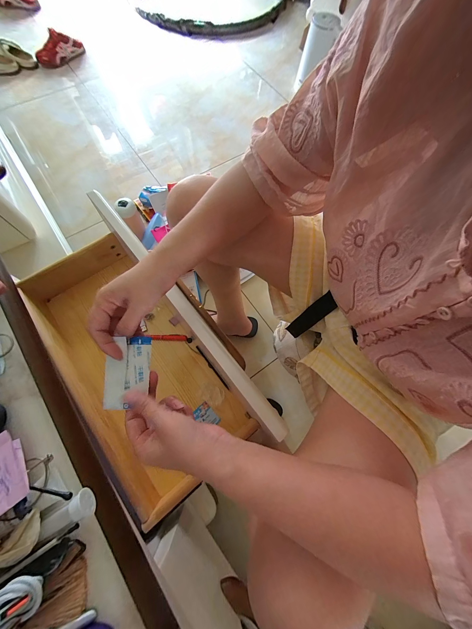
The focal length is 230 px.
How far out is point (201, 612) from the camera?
0.341m

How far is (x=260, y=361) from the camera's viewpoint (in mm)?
763

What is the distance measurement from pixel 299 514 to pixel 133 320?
25.7cm

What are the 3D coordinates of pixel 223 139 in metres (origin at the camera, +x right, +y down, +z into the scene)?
(-0.056, -0.779, 1.044)

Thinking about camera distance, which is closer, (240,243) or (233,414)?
(240,243)

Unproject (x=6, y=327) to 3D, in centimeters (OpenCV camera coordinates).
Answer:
(-27.9, 1.6, 28.5)

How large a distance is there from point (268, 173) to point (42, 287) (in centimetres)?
52.2

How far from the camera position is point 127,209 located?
0.683m

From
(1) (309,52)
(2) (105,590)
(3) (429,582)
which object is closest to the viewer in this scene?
(3) (429,582)

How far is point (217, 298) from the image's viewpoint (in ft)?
1.845

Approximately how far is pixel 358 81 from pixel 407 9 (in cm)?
4.9

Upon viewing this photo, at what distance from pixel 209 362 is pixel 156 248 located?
0.321 meters

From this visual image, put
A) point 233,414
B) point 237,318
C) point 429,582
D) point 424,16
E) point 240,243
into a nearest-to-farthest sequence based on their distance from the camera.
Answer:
1. point 424,16
2. point 429,582
3. point 240,243
4. point 233,414
5. point 237,318

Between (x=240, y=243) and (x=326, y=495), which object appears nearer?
(x=326, y=495)

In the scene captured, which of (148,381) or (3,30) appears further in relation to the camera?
(3,30)

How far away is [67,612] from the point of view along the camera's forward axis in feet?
0.651

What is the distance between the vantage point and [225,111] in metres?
1.142

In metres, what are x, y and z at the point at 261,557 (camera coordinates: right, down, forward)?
(0.027, 0.259, 0.250)

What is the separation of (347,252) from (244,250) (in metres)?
0.164

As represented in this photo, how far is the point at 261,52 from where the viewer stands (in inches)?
48.27

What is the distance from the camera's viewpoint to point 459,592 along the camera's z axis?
0.525 ft

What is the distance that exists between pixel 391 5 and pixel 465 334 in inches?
9.01

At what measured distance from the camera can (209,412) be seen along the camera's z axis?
1.655 feet
